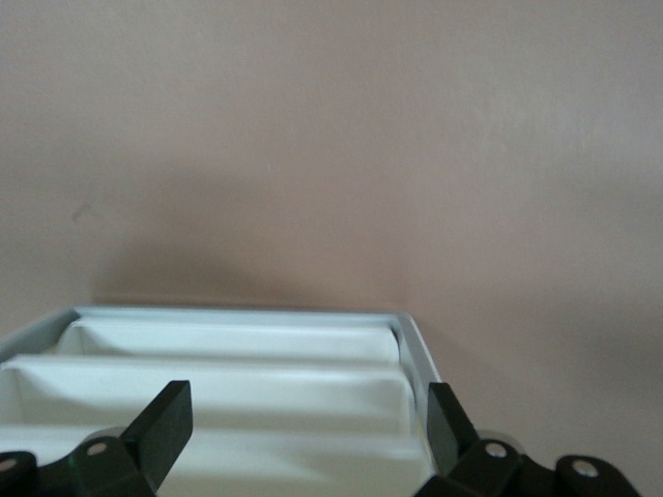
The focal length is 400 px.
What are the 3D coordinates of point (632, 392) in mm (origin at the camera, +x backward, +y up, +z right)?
(-342, -121, 256)

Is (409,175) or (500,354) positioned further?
(500,354)

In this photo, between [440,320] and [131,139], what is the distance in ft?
0.93

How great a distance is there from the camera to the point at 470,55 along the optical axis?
28.0 cm

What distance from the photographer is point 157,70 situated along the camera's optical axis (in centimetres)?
28.9

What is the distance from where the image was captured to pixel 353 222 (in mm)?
313

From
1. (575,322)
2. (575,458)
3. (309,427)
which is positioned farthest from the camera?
(575,322)

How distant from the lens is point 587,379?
1.116 feet

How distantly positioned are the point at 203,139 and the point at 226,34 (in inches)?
2.94

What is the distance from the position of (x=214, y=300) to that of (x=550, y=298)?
0.901ft

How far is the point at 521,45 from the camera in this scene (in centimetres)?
27.7

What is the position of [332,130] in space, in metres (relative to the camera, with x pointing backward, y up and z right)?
(-0.296, 0.090, -0.002)

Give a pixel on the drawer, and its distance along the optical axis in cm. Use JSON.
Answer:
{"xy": [233, 393], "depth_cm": 25.1}

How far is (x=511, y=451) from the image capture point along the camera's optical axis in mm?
103

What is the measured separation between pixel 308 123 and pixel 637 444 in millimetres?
397

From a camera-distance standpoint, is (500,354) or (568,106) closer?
(568,106)

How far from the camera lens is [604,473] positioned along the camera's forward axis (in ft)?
0.31

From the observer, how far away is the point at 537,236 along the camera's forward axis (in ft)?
1.02
